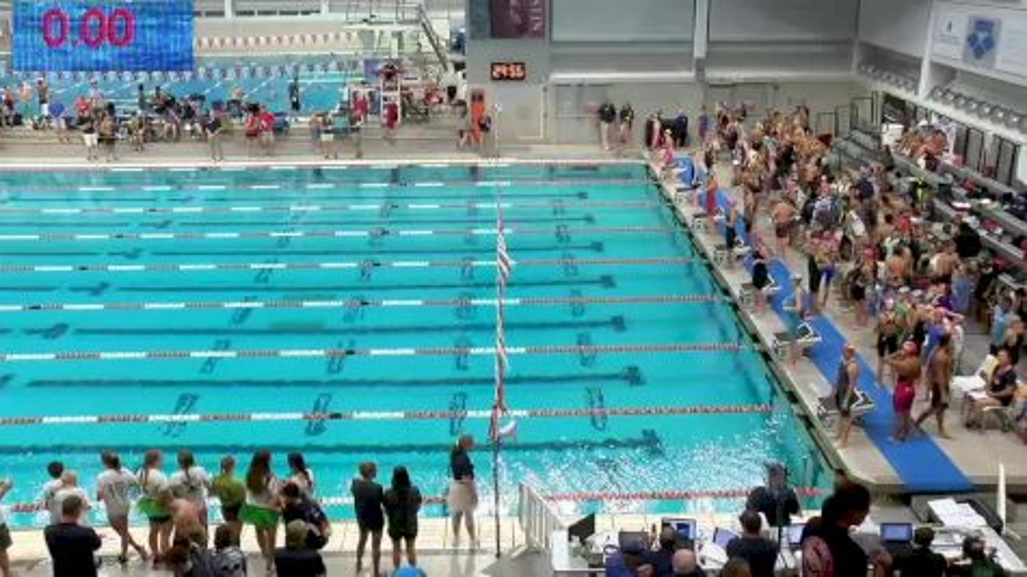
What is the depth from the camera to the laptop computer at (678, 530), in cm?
699.0
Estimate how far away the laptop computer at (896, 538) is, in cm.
692.2
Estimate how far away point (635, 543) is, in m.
6.684
